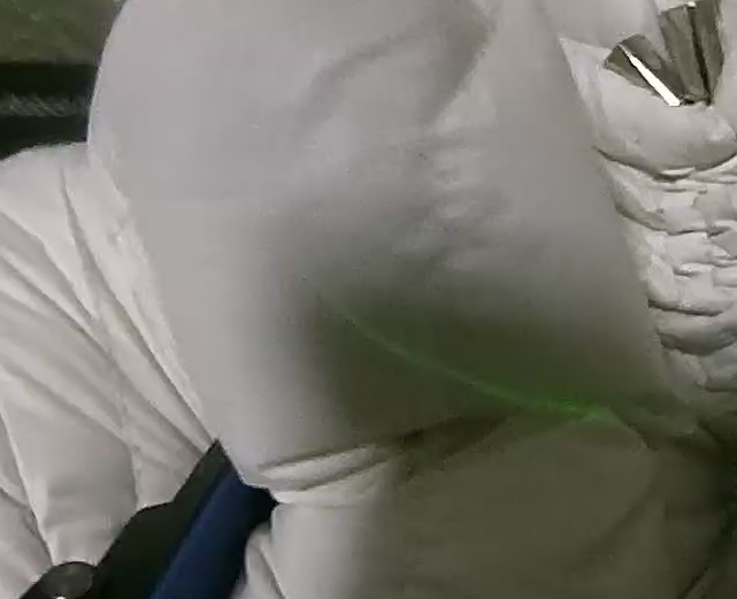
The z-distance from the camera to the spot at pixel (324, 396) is 94 millimetres.
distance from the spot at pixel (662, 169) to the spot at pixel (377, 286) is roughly 51 millimetres
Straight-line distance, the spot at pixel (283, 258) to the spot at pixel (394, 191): 17 millimetres.
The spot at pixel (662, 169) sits 105 millimetres from the camera.
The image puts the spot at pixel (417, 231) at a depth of 92 millimetres.
